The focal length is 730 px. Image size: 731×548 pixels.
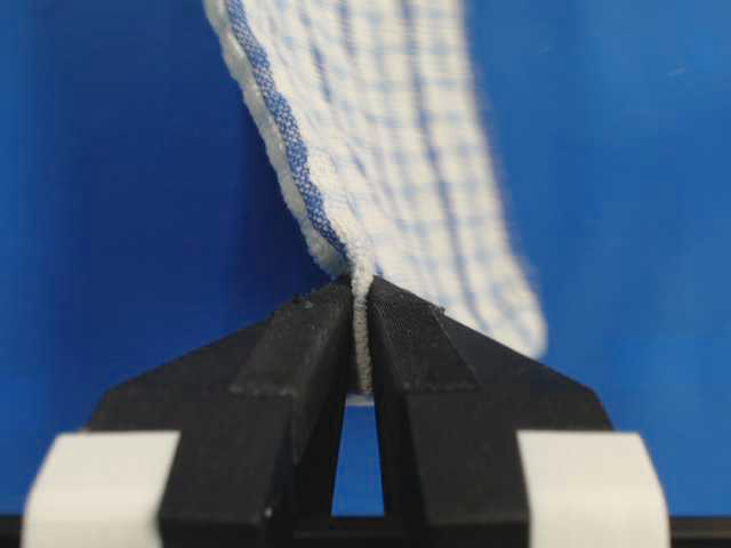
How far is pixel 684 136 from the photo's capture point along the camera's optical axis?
277 mm

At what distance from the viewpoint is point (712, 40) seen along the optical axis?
284mm

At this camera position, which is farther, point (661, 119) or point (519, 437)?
point (661, 119)

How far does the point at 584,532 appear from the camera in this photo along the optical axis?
6.9 centimetres

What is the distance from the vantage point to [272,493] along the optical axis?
0.252 ft

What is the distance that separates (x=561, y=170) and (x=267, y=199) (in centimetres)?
10.9

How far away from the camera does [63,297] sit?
244 millimetres

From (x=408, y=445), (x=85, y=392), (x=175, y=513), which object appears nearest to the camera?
(x=175, y=513)

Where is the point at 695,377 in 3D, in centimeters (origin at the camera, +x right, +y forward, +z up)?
(12.4, 26.2, -3.9)

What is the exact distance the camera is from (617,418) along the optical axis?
25.7 cm

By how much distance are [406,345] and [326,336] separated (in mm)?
13

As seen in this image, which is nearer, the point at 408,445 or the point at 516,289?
the point at 408,445

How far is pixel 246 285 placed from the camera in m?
0.251

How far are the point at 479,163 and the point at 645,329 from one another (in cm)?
8.5

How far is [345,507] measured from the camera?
24.5 centimetres

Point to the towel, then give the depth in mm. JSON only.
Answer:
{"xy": [383, 150], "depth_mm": 249}

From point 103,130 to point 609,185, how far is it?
185 mm

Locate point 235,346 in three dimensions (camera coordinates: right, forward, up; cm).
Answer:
(-1.8, 11.0, -1.2)
